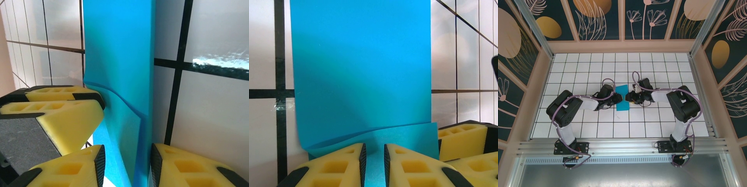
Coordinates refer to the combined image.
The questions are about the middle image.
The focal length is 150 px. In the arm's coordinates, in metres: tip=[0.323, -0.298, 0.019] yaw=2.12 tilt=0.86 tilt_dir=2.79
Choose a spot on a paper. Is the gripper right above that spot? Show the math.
Paper: at (362, 66)
Spot straight below the gripper: (370, 148)
Gap right in the picture ≈ -0.004 m
Gap up in the picture ≈ 0.051 m
Picture right, in the arm's axes = (cos(yaw), sin(yaw)) = (cos(2.12), sin(2.12)) = (-0.522, 0.853)
Picture up, in the arm's axes = (-sin(yaw), cos(yaw)) = (-0.853, -0.522)
Move = gap right × picture right + gap up × picture up = -0.004 × (-0.522, 0.853) + 0.051 × (-0.853, -0.522) = (-0.041, -0.030) m
Target = tip + move = (0.323, -0.298) + (-0.041, -0.030) = (0.282, -0.328) m
Length of the move = √((-0.041)² + (-0.030)²) = 0.051 m
Lined up (within 0.02 m)? 0.051 ≥ 0.02, so no
